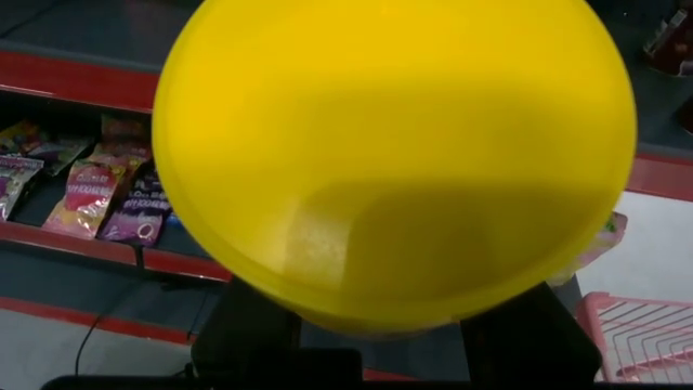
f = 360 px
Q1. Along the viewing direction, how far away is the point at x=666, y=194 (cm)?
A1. approx. 37.9 centimetres

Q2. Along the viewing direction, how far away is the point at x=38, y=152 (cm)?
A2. approx. 79.4 centimetres

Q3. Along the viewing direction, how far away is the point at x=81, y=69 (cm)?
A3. approx. 35.4 centimetres

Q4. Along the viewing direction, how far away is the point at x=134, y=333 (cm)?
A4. approx. 98.4 centimetres

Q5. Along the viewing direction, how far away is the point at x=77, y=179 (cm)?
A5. approx. 74.8 centimetres

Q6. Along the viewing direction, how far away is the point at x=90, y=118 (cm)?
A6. approx. 87.1 centimetres

